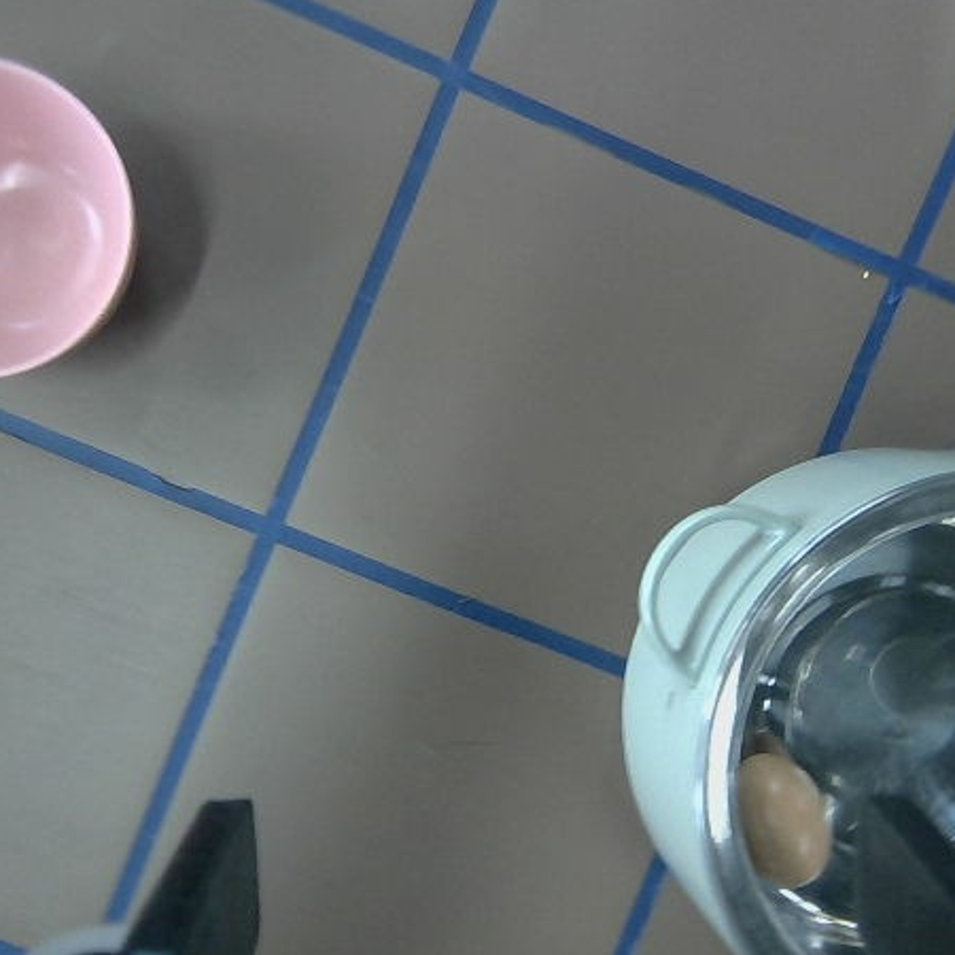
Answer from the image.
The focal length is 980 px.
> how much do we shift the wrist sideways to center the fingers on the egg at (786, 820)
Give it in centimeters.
12.3 cm to the right.
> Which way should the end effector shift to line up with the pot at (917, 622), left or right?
Right.
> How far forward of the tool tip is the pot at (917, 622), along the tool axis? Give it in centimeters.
29.6 cm.
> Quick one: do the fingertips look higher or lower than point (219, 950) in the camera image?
Higher.
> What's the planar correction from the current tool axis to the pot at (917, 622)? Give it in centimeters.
19.6 cm to the right and 4.7 cm down.
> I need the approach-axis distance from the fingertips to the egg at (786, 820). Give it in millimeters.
251 mm.
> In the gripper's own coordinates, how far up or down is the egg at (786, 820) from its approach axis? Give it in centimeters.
12.2 cm down.
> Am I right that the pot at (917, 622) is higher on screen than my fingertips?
Yes.
